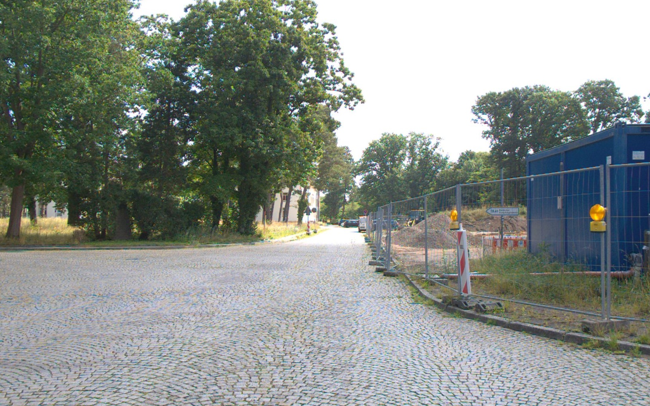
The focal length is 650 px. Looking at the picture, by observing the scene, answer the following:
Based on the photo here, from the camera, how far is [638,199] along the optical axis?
11781 millimetres

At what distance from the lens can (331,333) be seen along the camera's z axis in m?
8.95

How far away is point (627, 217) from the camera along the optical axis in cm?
1180

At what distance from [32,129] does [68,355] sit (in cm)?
2971

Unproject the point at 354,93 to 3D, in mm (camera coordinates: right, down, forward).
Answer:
(2169, -7673, 47674)

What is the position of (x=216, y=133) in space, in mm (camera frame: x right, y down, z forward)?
(-6633, -4031, 39324)

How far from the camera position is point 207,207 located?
44.9m

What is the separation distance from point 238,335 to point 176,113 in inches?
1460

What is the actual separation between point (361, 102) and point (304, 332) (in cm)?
4034

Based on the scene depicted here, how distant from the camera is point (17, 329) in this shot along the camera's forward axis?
946cm

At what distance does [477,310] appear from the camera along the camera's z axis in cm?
1036

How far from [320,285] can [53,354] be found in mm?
8693

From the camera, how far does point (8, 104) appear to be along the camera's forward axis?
33807 millimetres

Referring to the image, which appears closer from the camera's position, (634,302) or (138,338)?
(138,338)

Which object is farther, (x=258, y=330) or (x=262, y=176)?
(x=262, y=176)

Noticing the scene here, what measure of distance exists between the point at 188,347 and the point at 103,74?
31.6 metres

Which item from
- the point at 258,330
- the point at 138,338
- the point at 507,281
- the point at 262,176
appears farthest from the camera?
the point at 262,176

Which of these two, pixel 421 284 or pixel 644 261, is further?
pixel 421 284

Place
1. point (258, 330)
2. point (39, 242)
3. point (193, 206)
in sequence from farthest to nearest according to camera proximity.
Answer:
1. point (193, 206)
2. point (39, 242)
3. point (258, 330)

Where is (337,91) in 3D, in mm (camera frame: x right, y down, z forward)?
(884, -7970, 48596)

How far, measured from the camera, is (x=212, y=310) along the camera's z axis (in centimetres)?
1113

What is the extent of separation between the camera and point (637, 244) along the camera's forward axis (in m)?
11.8

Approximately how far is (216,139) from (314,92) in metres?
7.62
